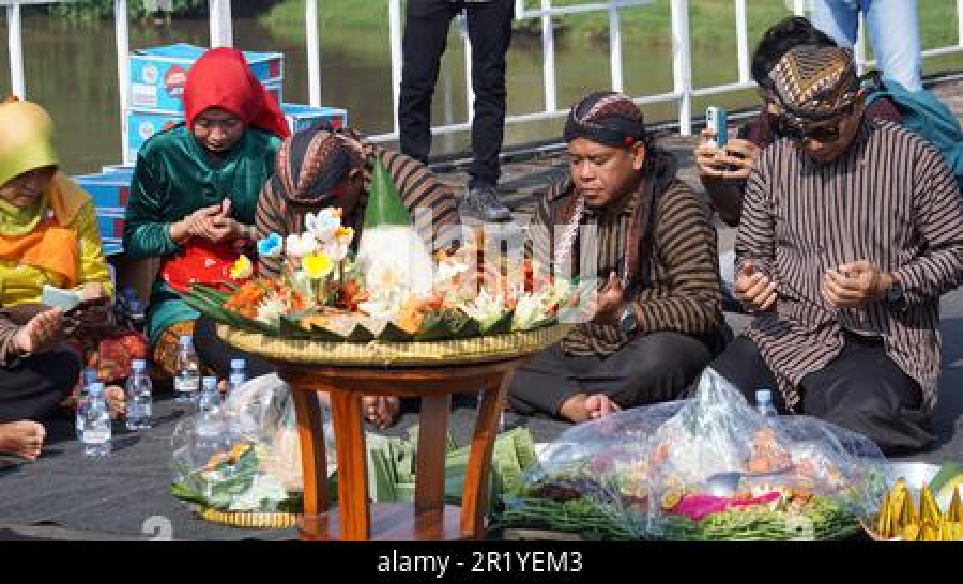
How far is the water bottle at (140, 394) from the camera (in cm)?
1066.9
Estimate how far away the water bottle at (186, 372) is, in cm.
1108.5
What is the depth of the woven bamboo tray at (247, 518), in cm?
886.9
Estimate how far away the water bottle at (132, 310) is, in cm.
1156.9
